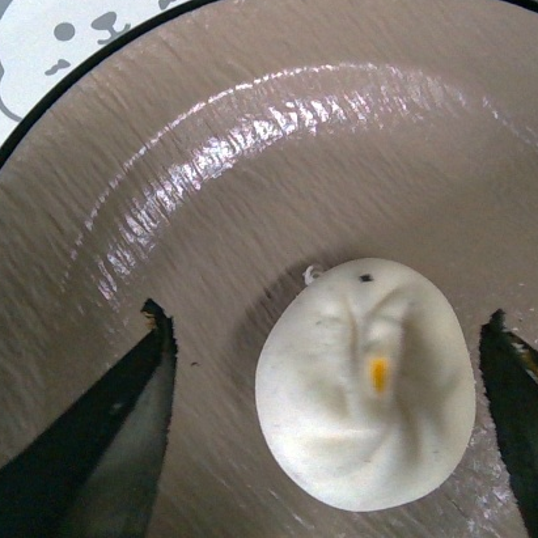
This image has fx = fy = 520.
Splitting the photo down the middle, which half would be wrong to throw away if the bun is needed, left or right?
right
A vertical line starts at the photo's centre and slides sideways. To reach a side edge without ever crossing the bun, which way should it slide, left or right?
left
